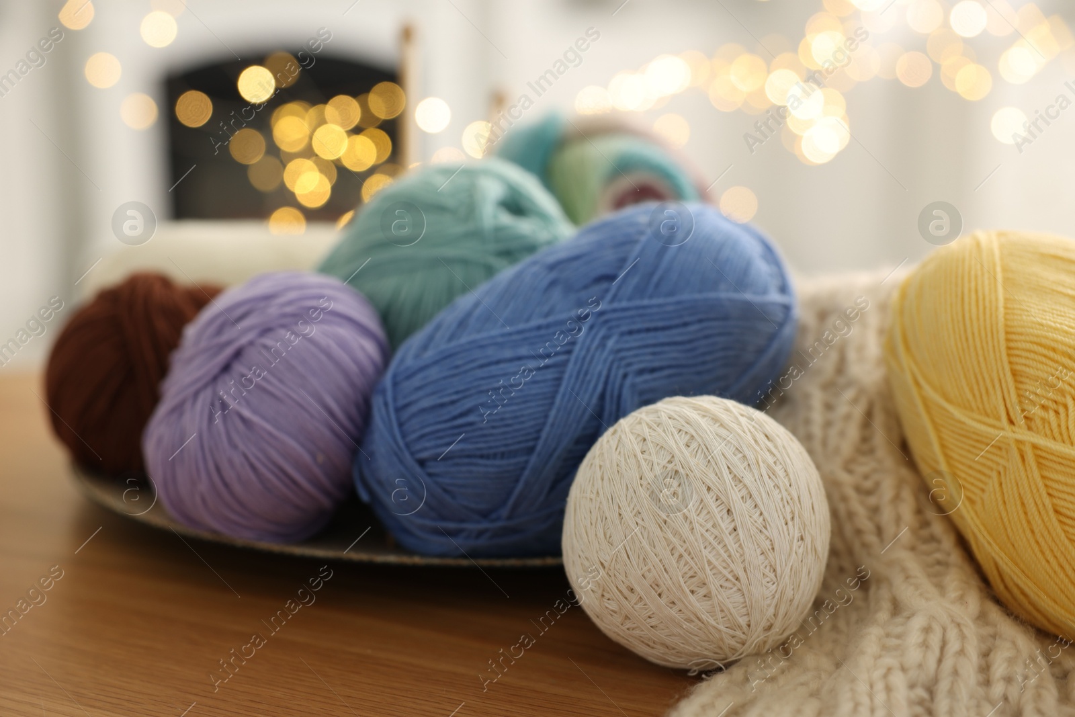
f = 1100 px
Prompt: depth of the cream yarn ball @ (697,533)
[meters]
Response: 0.290

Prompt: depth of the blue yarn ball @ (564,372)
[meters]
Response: 0.339

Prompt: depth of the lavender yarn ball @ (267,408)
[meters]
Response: 0.352

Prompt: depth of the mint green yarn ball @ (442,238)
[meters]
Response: 0.388

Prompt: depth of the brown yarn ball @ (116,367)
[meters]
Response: 0.409

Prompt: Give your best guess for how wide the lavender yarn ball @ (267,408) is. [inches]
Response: 3.6

